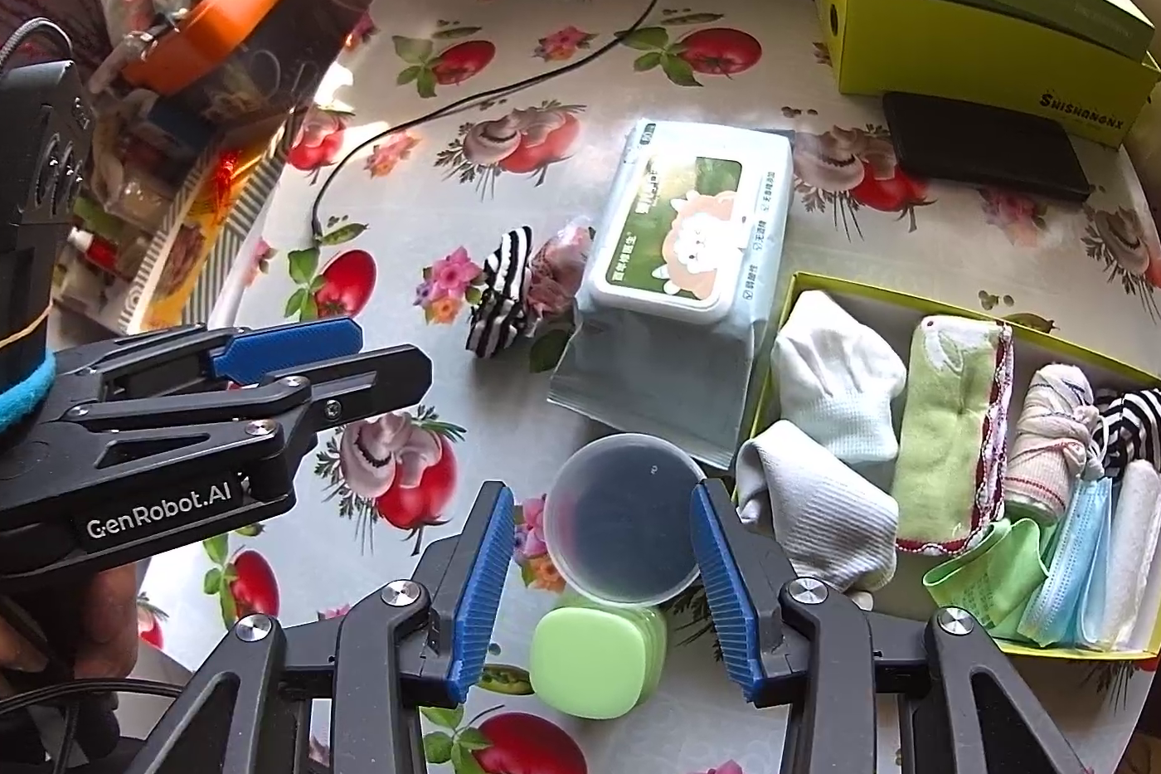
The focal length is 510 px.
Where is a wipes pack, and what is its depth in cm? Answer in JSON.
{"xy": [675, 294], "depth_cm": 21.1}
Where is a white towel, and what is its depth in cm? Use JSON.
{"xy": [832, 523], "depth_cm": 17.9}
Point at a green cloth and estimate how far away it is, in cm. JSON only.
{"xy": [952, 357], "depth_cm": 19.6}
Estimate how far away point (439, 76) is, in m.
0.428
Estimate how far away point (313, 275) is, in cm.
38.0
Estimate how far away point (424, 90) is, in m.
0.426
